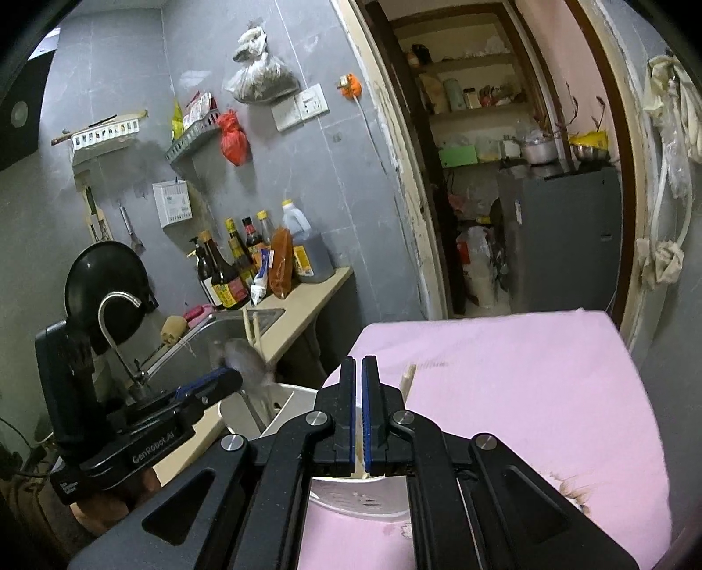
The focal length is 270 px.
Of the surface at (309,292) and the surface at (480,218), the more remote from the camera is the surface at (480,218).
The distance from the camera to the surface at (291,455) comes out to 0.2 feet.
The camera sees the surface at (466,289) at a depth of 5.4 feet.
